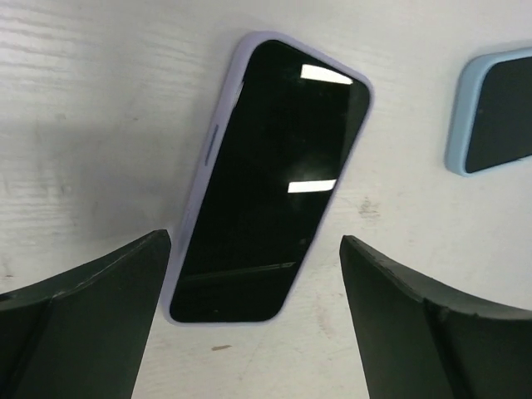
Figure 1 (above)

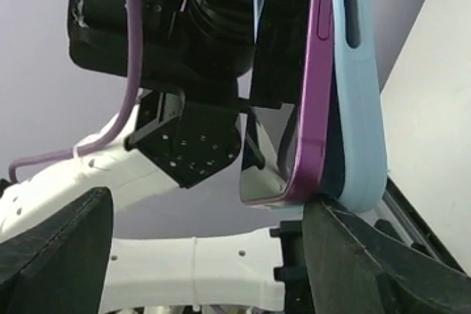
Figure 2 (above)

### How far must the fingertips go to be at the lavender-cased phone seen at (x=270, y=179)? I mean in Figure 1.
The distance separating the lavender-cased phone seen at (x=270, y=179) from the fingertips is 3.4 cm.

